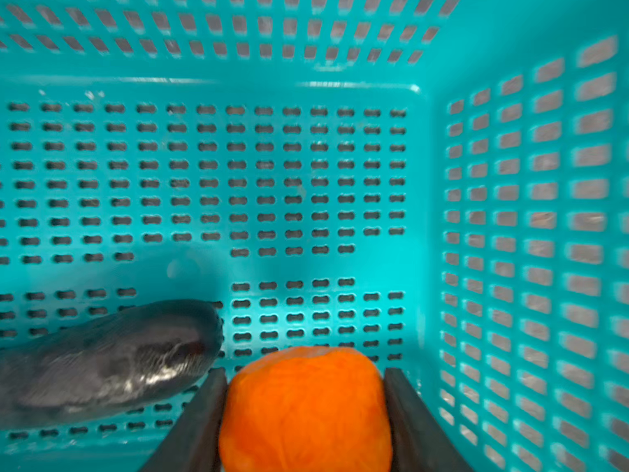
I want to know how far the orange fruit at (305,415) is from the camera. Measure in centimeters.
7.6 cm
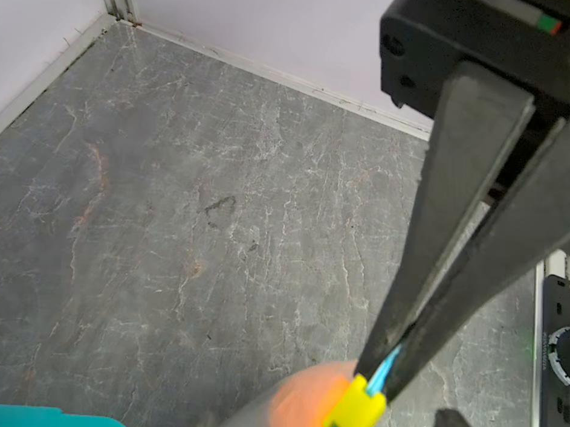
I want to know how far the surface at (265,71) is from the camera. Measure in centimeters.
65.2 cm
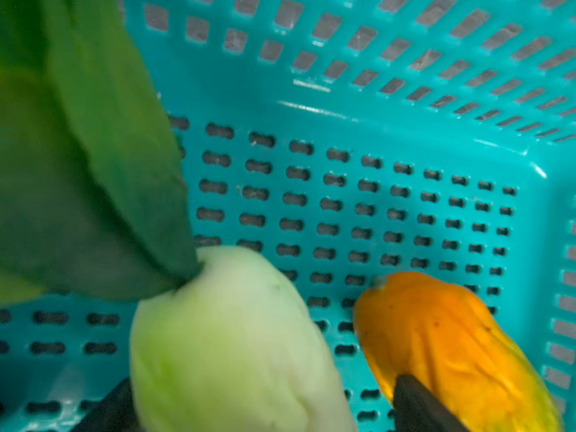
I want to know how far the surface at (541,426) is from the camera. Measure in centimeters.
9.5 cm
